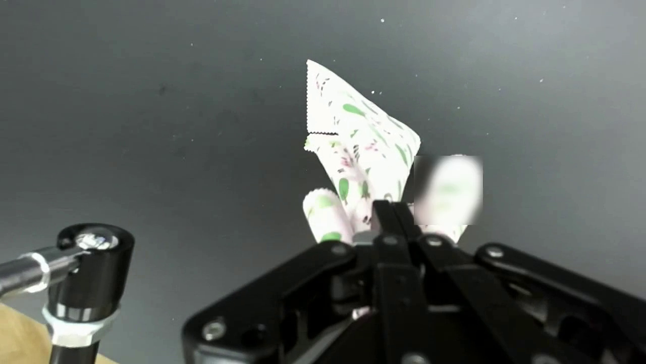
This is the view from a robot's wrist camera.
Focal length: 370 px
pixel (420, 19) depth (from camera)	0.313 metres
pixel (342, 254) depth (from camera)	0.118 metres
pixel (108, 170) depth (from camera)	0.383 metres
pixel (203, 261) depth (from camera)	0.403 metres
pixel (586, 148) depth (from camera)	0.330 metres
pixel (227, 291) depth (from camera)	0.411 metres
